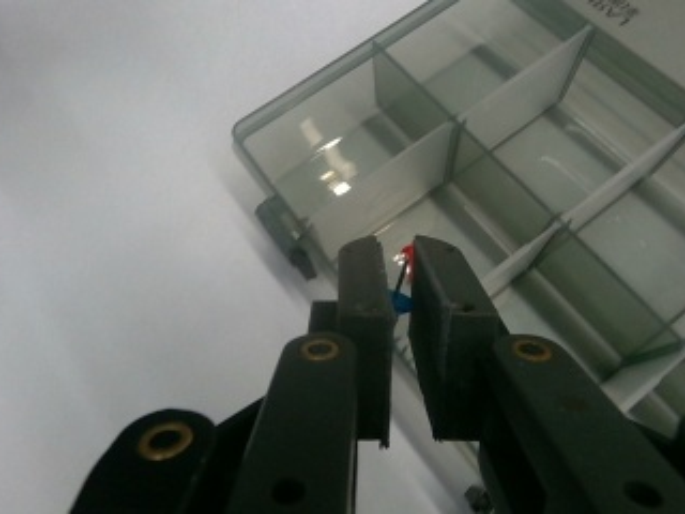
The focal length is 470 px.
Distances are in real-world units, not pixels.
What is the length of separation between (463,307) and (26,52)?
11.08 inches

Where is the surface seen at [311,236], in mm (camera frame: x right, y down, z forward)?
(-10, -6, 150)

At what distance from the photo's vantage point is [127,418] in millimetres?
175

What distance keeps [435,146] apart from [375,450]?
108mm

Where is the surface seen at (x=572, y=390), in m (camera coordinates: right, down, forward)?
(0.031, 0.018, 0.061)

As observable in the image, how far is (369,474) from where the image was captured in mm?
159

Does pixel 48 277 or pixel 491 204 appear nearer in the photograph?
pixel 491 204

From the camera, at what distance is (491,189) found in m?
0.165

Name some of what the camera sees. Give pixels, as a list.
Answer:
- small blue-and-red pin (403, 300)

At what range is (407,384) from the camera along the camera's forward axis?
0.549ft

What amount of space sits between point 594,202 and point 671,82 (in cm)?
5.0

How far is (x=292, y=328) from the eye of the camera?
0.592ft

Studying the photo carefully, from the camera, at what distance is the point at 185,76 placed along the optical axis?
232 millimetres

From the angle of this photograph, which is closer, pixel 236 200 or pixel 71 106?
pixel 236 200

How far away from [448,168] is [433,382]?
0.116 metres

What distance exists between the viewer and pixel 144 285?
19.4 cm

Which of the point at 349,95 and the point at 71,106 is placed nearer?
the point at 349,95

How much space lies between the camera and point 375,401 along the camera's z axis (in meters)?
0.078
